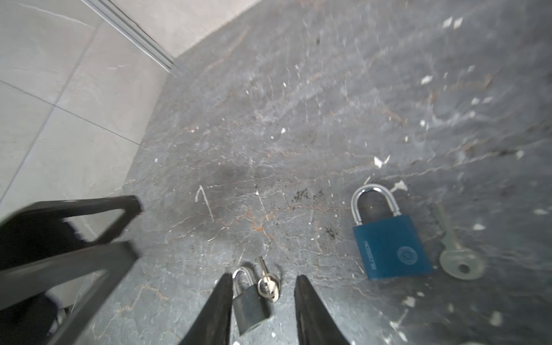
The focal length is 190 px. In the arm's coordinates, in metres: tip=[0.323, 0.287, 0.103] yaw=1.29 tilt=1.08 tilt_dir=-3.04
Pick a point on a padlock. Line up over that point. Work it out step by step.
Padlock: at (394, 255)
Spot straight below the gripper: (322, 282)
Offset right in the picture ≈ 0.056 m
Offset up in the picture ≈ 0.014 m
Picture right, in the arm's axes = (cos(yaw), sin(yaw)) = (cos(1.29), sin(1.29)) = (0.277, 0.961)
Picture up, in the arm's axes = (-sin(yaw), cos(yaw)) = (-0.961, 0.277)
Move = offset right * picture right + offset up * picture up = 0.056 * (0.277, 0.961) + 0.014 * (-0.961, 0.277) = (0.002, 0.058) m
Target = tip + move = (0.323, 0.287) + (0.002, 0.058) = (0.325, 0.345) m
Distance to move = sqrt(0.002^2 + 0.058^2) = 0.058 m
Lined up before the move (within 0.02 m)? 0.058 >= 0.02, so no
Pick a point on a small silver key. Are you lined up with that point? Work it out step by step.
Small silver key: at (463, 262)
Spot straight below the gripper: (322, 282)
Offset right in the picture ≈ 0.090 m
Offset up in the picture ≈ 0.009 m
Picture right, in the arm's axes = (cos(yaw), sin(yaw)) = (cos(1.29), sin(1.29)) = (0.277, 0.961)
Picture up, in the arm's axes = (-sin(yaw), cos(yaw)) = (-0.961, 0.277)
Move = offset right * picture right + offset up * picture up = 0.090 * (0.277, 0.961) + 0.009 * (-0.961, 0.277) = (0.016, 0.089) m
Target = tip + move = (0.323, 0.287) + (0.016, 0.089) = (0.339, 0.376) m
Distance to move = sqrt(0.016^2 + 0.089^2) = 0.090 m
Lined up (within 0.02 m)? 0.090 >= 0.02, so no
